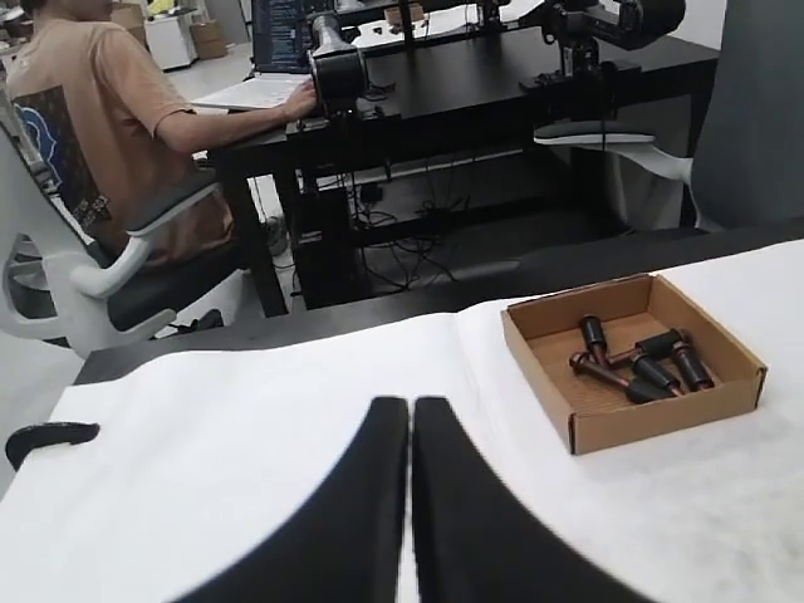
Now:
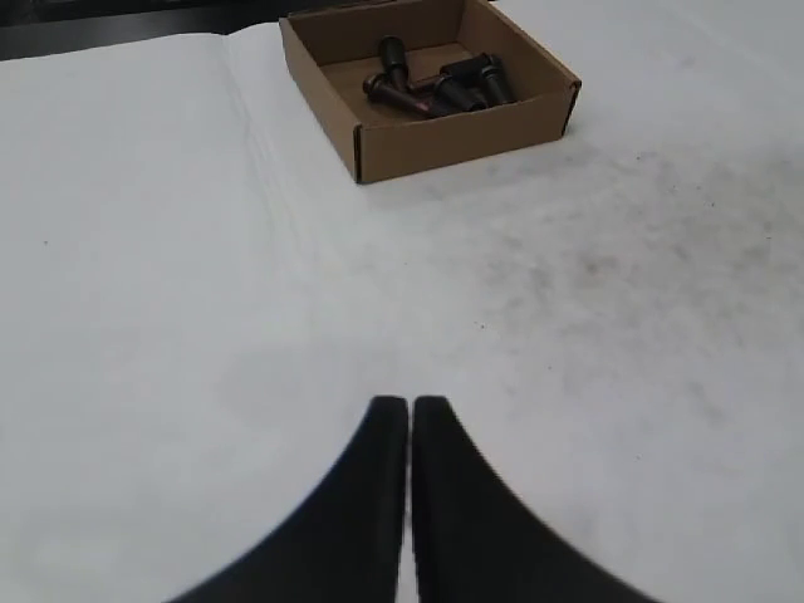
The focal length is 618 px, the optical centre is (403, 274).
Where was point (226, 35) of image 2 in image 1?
[456, 313]
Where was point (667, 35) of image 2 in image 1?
out of view
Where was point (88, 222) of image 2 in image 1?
hidden
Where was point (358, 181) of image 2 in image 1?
[572, 453]
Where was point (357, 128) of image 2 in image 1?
[571, 416]
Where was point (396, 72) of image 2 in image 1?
[596, 347]
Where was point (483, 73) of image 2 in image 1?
[674, 348]
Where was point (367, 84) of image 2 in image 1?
[573, 361]
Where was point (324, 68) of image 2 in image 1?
[534, 344]
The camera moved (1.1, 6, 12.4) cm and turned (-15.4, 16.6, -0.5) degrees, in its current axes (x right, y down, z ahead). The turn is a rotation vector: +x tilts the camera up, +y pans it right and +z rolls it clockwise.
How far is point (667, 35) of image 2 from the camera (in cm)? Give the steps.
Same point in image 1: out of view, so can't triangulate
Depth: about 54.0 cm
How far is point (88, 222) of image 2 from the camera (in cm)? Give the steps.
Same point in image 1: hidden, so can't triangulate
Depth: about 34.4 cm
